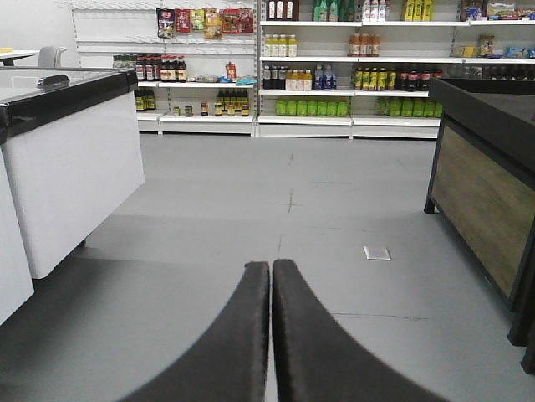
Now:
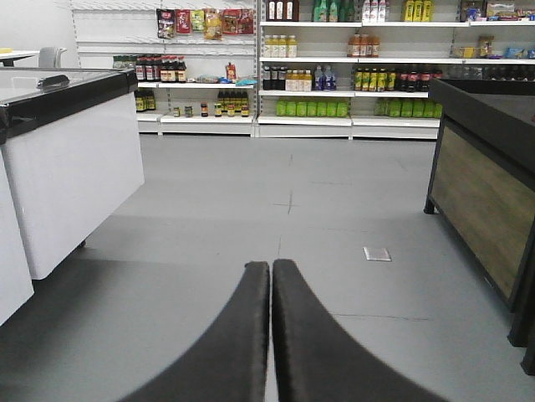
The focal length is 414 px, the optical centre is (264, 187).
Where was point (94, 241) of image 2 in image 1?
[94, 240]
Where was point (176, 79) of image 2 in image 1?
[176, 79]
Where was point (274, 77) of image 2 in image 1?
[274, 76]
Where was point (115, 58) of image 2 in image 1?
[115, 57]
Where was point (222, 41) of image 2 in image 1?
[222, 40]
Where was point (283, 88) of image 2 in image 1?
[283, 87]
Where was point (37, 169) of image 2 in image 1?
[37, 168]
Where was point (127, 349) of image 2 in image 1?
[127, 348]
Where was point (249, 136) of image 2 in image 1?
[249, 135]
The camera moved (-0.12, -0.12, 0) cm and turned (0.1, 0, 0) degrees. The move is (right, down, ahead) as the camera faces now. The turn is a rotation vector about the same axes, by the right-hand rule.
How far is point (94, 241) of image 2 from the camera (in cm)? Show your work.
Match in image 1: (94, 240)
Lens distortion: small
Without the rotation = (94, 240) rotated by (-0.1, 0, 0) degrees = (94, 241)
Parallax in x = 94 - 94 = 0 px, too small to triangulate
Depth: about 211.0 cm
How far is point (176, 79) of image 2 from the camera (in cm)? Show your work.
Match in image 1: (176, 79)
Lens distortion: small
Without the rotation = (176, 79) rotated by (-0.1, 0, 0) degrees = (176, 80)
Parallax in y = 80 - 79 = 1 px, too small to triangulate
Depth: about 402.2 cm
